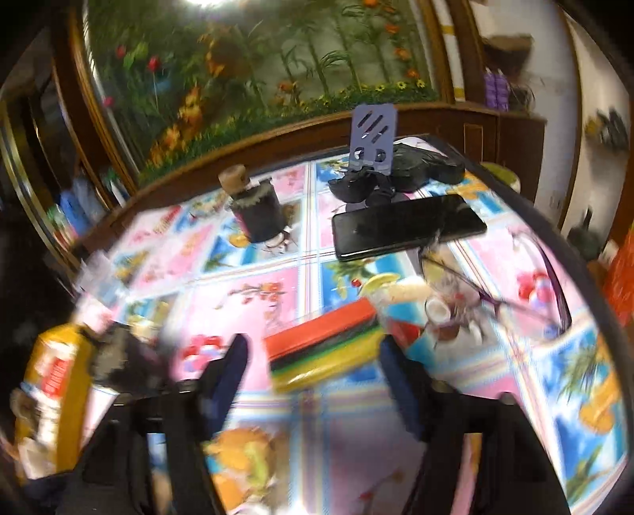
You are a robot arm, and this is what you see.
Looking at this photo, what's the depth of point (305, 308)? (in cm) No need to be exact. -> Approximately 20 centimeters.
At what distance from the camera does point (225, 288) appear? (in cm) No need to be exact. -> About 25 centimeters.
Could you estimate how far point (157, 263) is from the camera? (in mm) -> Around 346 millimeters.
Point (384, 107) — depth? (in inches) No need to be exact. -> I'd estimate 8 inches.
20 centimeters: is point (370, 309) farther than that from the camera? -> no
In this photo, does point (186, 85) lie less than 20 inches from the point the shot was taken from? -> no
